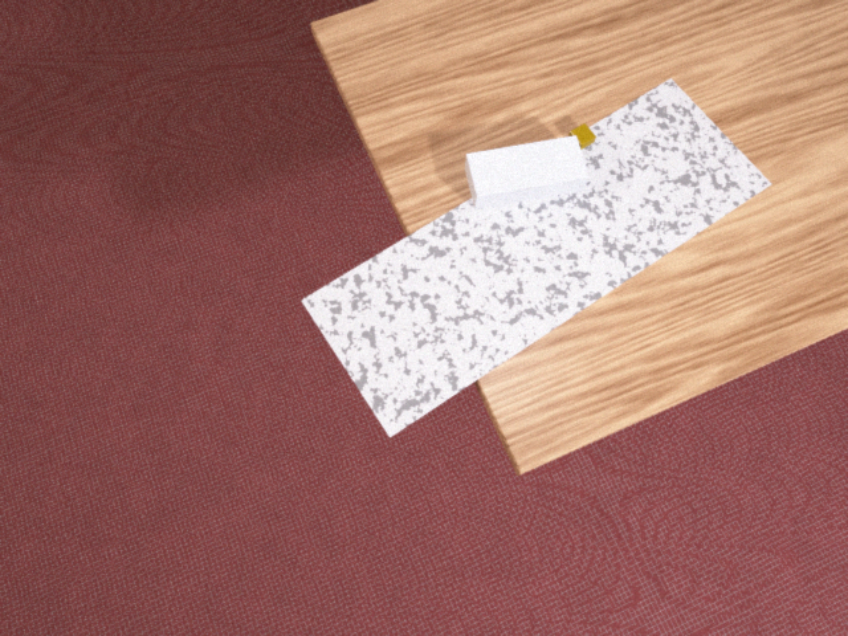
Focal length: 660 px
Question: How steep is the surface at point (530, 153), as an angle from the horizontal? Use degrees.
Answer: ~0 degrees

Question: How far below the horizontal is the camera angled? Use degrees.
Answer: ~71 degrees

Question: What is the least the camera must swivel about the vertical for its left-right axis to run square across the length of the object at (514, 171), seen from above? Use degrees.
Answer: ~79 degrees

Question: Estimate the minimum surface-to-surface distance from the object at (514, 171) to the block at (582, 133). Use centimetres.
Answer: ~1.0 centimetres

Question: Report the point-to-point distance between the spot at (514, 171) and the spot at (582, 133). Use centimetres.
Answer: ~12.5 centimetres

